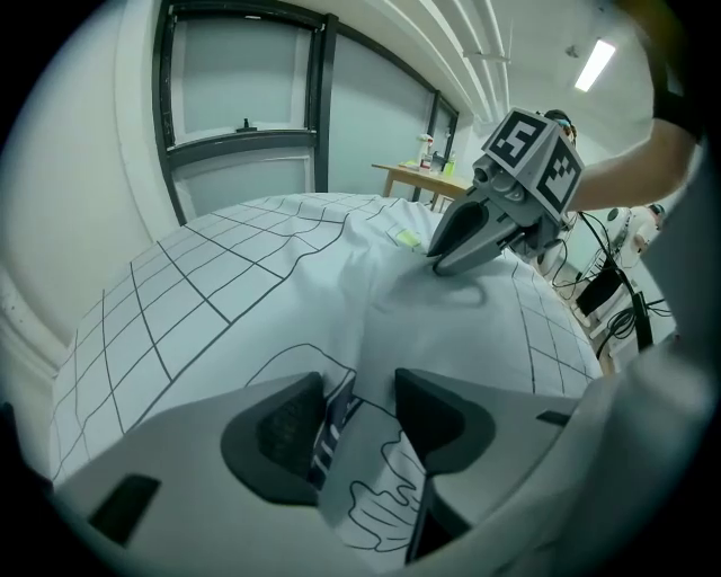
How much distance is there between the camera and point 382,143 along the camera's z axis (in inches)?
52.93

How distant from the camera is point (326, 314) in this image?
0.419ft

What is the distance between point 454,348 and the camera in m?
0.133

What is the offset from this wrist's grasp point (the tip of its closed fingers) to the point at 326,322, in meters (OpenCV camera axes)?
(-0.033, -0.025, 0.014)

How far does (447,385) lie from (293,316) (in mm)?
111

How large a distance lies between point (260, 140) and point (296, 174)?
33.9 cm

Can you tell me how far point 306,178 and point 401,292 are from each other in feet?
4.061

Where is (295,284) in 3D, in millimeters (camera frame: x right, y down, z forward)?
(-55, 0, 142)

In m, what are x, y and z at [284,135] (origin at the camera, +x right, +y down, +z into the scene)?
(-0.432, -0.862, 0.745)

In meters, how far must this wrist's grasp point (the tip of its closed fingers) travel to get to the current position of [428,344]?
0.059

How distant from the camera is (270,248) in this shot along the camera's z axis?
8.39 inches

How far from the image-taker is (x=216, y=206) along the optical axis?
0.740m

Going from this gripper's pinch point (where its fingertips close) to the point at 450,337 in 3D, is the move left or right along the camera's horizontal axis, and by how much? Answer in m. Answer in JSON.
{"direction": "right", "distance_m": 0.075}

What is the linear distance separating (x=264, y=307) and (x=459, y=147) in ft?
11.962

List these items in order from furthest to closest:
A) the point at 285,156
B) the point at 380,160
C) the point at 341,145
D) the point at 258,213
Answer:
the point at 380,160 → the point at 341,145 → the point at 285,156 → the point at 258,213

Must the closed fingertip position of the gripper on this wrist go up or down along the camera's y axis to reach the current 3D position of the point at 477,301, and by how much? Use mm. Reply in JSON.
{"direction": "up", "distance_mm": 33}

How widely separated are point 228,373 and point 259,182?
44.65 inches

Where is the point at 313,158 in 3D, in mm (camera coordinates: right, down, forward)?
(-312, -866, 983)

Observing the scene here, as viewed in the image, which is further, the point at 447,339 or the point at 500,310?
the point at 500,310

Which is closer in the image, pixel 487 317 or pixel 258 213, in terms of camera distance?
pixel 487 317

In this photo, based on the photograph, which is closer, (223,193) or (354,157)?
(223,193)

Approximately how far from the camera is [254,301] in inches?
5.87

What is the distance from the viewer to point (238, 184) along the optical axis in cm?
76.4

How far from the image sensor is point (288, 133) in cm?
75.5

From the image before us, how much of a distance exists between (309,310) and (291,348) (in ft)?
0.105

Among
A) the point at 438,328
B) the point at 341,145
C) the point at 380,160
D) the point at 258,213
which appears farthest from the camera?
the point at 380,160

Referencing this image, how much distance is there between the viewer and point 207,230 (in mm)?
243
